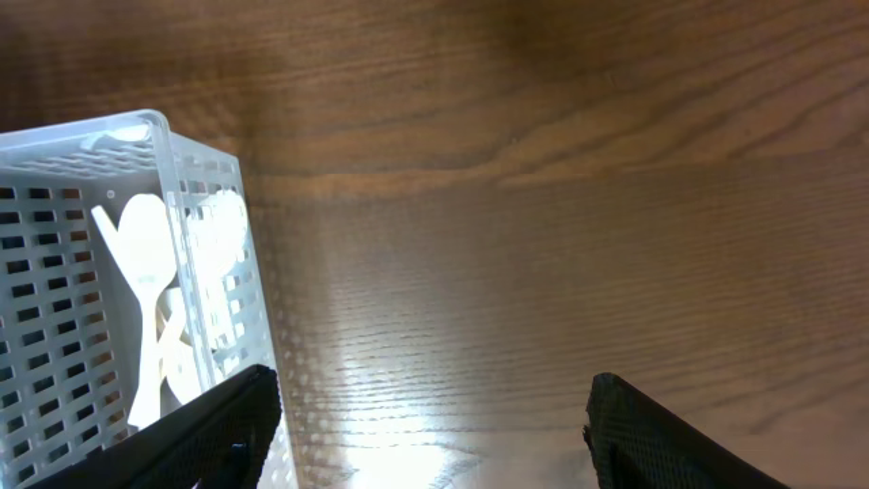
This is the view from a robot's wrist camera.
Does a leftward nudge carry the container located at [76, 165] away from the centre or toward the centre of the image?
Away from the centre
Would the container located at [76, 165] mostly fit inside a crop of the image's right half?
No
